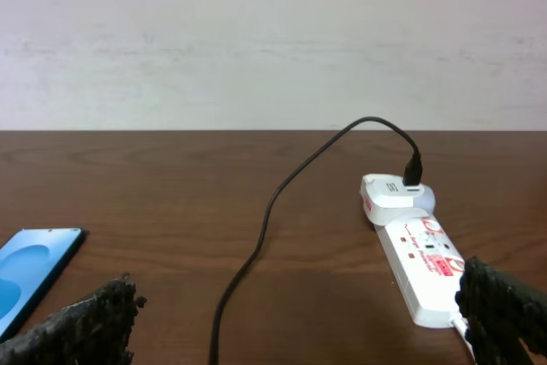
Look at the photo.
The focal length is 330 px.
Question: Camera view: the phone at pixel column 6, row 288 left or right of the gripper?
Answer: left

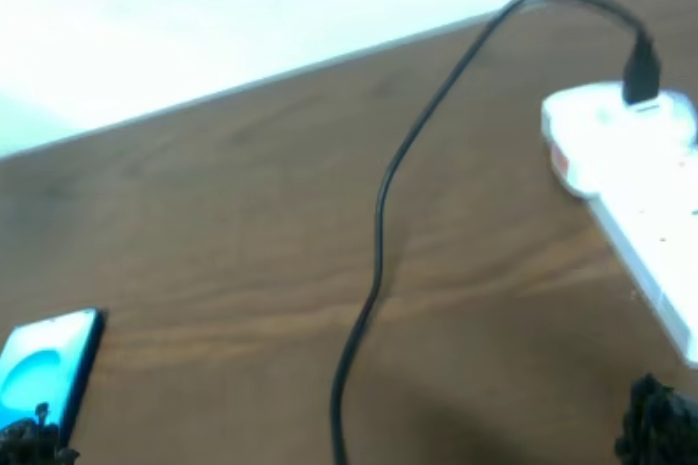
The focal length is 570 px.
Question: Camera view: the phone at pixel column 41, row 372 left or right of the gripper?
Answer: left

